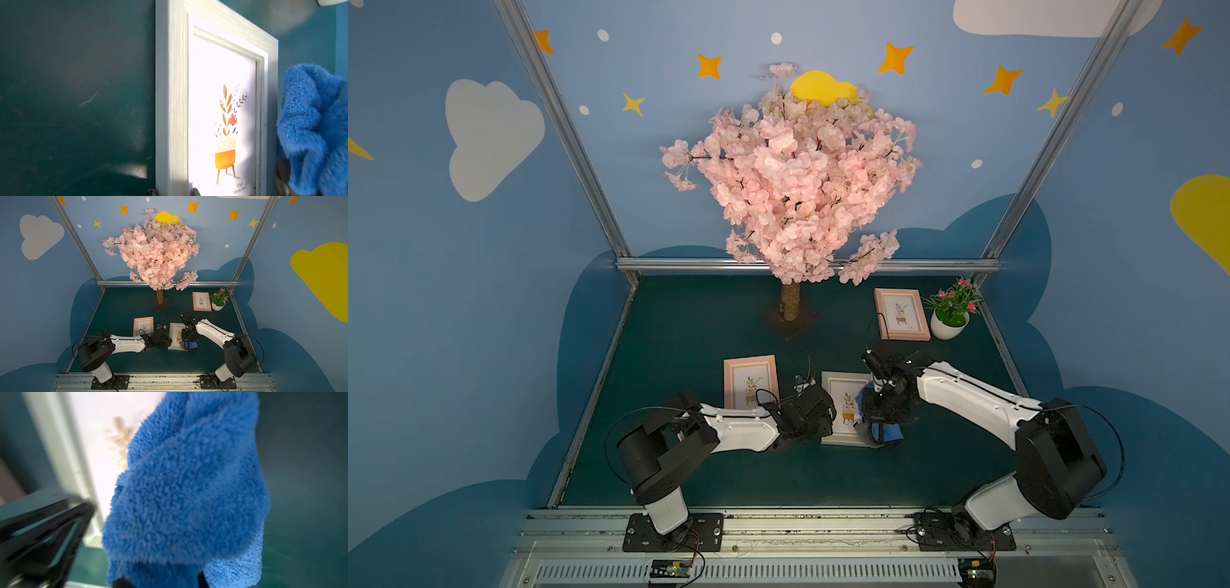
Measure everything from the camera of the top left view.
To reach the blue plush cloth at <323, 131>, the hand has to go right.
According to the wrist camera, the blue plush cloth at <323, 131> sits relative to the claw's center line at 3.2 centimetres up.
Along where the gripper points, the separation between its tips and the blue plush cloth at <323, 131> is 1.7 centimetres.
